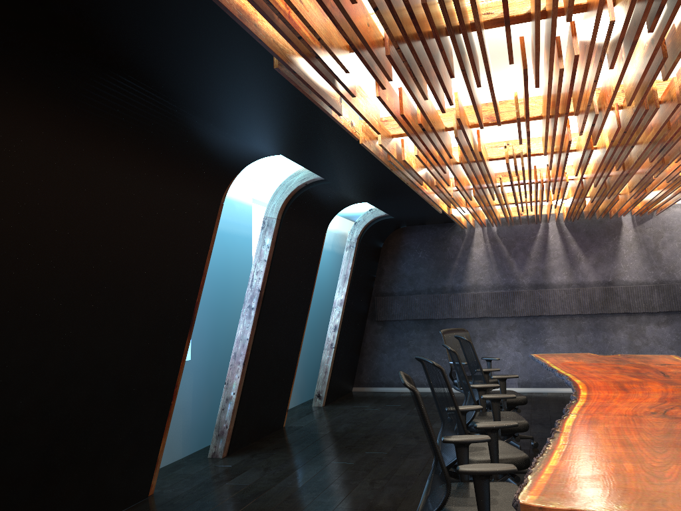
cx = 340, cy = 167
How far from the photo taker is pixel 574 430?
11.7 feet

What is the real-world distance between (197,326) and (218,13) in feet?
17.1

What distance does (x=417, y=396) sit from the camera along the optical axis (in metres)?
3.05

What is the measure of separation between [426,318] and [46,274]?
827 centimetres

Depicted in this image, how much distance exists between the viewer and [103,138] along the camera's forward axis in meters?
4.01

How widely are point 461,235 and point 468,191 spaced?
3888mm

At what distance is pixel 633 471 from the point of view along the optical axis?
2715 millimetres

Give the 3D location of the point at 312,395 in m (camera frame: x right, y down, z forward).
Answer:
(-0.51, 4.08, 10.47)

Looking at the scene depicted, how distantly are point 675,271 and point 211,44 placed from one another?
9.52 m

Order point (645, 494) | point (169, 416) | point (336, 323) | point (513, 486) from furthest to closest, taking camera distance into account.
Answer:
1. point (336, 323)
2. point (169, 416)
3. point (513, 486)
4. point (645, 494)

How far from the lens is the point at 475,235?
11.0m

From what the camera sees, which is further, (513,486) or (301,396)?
(301,396)

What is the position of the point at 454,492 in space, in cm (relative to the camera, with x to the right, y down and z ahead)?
(64, 182, 327)

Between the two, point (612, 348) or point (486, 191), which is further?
point (612, 348)

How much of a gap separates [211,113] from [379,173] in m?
2.63

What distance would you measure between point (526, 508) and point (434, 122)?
2.75 metres

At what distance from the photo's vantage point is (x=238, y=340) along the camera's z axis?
676cm

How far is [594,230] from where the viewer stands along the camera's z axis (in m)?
10.4

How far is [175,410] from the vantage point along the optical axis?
660 cm

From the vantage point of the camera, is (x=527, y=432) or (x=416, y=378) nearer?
(x=527, y=432)

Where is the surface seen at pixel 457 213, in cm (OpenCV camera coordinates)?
(195, 76, 971)

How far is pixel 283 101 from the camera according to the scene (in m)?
4.13

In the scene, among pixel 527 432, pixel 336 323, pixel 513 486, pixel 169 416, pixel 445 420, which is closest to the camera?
pixel 513 486
